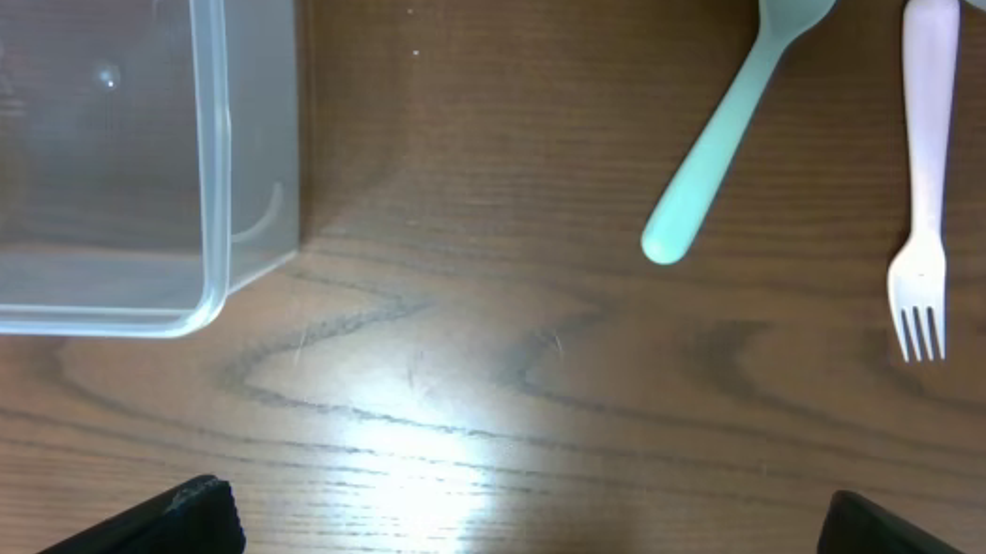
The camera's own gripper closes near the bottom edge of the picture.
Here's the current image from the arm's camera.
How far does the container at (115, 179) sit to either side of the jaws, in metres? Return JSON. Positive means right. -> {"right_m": -0.189}
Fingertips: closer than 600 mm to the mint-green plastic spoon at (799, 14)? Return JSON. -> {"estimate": true}
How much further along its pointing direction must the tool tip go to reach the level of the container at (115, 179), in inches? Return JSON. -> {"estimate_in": 8.1}
